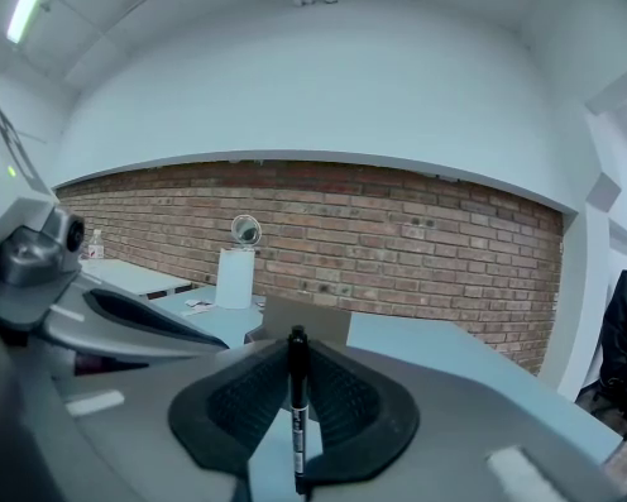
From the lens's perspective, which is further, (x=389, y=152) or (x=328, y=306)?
(x=328, y=306)

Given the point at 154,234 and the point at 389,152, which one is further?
the point at 154,234

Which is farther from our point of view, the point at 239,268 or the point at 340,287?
the point at 340,287

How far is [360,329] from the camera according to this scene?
2.074 ft

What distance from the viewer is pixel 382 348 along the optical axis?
1.621ft

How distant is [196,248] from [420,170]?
45.77 inches

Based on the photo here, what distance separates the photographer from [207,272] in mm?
906

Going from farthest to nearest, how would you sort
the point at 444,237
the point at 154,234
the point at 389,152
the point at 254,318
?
1. the point at 154,234
2. the point at 444,237
3. the point at 389,152
4. the point at 254,318

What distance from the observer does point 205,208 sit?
0.917 m

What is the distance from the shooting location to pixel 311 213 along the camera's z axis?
856 millimetres

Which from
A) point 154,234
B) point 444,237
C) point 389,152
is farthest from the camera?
point 154,234

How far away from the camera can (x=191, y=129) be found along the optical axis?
799mm

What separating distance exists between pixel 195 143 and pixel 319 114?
2.086 ft

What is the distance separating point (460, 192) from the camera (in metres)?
0.783

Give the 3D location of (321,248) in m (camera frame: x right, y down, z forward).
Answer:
(0.037, -0.011, 0.848)

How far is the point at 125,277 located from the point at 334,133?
47.85 inches

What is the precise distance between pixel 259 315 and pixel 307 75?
3.595 ft

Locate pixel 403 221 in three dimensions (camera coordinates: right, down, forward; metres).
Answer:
(0.404, -0.129, 0.813)

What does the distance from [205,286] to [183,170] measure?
0.712 m

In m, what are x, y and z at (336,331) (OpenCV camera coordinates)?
(0.038, 0.129, 0.292)

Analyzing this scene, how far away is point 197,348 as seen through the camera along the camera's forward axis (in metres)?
0.090

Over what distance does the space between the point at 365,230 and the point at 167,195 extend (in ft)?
3.783

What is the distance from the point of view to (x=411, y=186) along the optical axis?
31.91 inches
